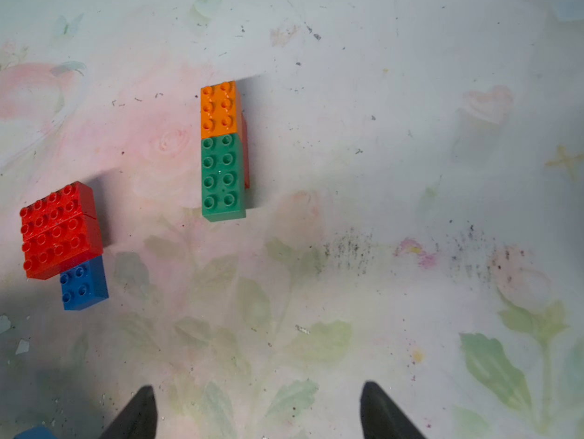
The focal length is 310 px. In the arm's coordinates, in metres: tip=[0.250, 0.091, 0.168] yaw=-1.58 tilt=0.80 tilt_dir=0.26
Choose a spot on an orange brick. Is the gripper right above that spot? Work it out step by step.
Orange brick: pixel (219, 99)
Going straight down, the gripper lands at: (306, 353)
Error right in the picture ≈ -0.062 m
Error up in the picture ≈ 0.191 m
Picture right, in the arm's axes = (cos(yaw), sin(yaw)) = (cos(-1.58), sin(-1.58)) = (-0.009, -1.000)
Picture up, in the arm's axes = (-sin(yaw), cos(yaw)) = (1.000, -0.009)
Move = error right * picture right + error up * picture up = -0.062 * (-0.009, -1.000) + 0.191 * (1.000, -0.009) = (0.192, 0.060) m
New position = tip + move = (0.250, 0.091) + (0.192, 0.060) = (0.442, 0.151) m
Length of the move = sqrt(0.192^2 + 0.060^2) = 0.201 m
Lined up (within 0.02 m)? 0.201 >= 0.02, so no
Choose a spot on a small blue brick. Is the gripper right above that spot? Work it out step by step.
Small blue brick: pixel (83, 282)
Going straight down, the gripper lands at: (306, 353)
Error right in the picture ≈ -0.194 m
Error up in the picture ≈ 0.050 m
Picture right, in the arm's axes = (cos(yaw), sin(yaw)) = (cos(-1.58), sin(-1.58)) = (-0.009, -1.000)
Picture up, in the arm's axes = (-sin(yaw), cos(yaw)) = (1.000, -0.009)
Move = error right * picture right + error up * picture up = -0.194 * (-0.009, -1.000) + 0.050 * (1.000, -0.009) = (0.052, 0.194) m
New position = tip + move = (0.250, 0.091) + (0.052, 0.194) = (0.302, 0.285) m
Length of the move = sqrt(0.052^2 + 0.194^2) = 0.201 m
Lined up (within 0.02 m)? 0.201 >= 0.02, so no
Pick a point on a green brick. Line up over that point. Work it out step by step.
Green brick: pixel (222, 149)
Going straight down, the gripper lands at: (306, 353)
Error right in the picture ≈ -0.057 m
Error up in the picture ≈ 0.146 m
Picture right, in the arm's axes = (cos(yaw), sin(yaw)) = (cos(-1.58), sin(-1.58)) = (-0.009, -1.000)
Picture up, in the arm's axes = (-sin(yaw), cos(yaw)) = (1.000, -0.009)
Move = error right * picture right + error up * picture up = -0.057 * (-0.009, -1.000) + 0.146 * (1.000, -0.009) = (0.147, 0.056) m
New position = tip + move = (0.250, 0.091) + (0.147, 0.056) = (0.397, 0.147) m
Length of the move = sqrt(0.147^2 + 0.056^2) = 0.157 m
Already lined up (within 0.02 m)? 0.157 >= 0.02, so no
